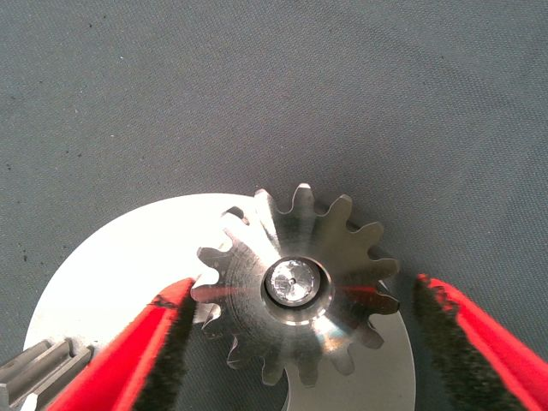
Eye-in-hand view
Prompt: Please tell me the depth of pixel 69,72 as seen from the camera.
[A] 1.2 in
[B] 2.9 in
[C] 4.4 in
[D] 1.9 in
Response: [C]

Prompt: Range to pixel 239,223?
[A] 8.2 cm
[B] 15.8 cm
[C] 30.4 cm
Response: [A]

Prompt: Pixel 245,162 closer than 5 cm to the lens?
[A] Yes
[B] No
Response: [B]

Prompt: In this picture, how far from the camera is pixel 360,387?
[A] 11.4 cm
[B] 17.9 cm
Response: [A]

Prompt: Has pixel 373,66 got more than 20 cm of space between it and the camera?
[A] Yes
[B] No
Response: [B]

